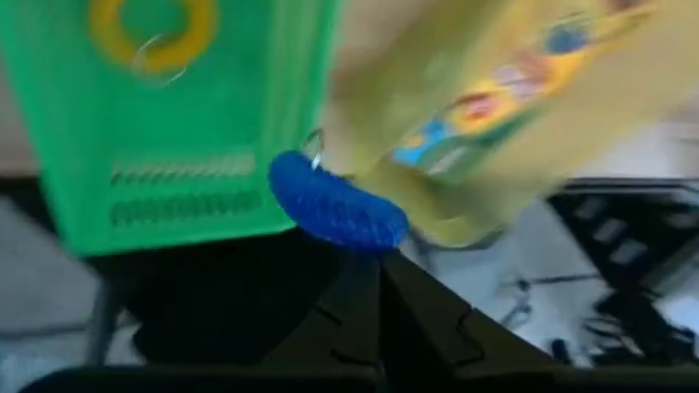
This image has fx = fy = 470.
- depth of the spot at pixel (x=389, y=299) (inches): 3.4
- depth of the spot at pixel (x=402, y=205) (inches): 11.7
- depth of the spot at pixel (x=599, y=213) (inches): 28.3
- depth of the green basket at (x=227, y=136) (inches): 10.6
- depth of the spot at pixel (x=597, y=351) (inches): 29.2
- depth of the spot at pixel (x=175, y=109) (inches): 9.8
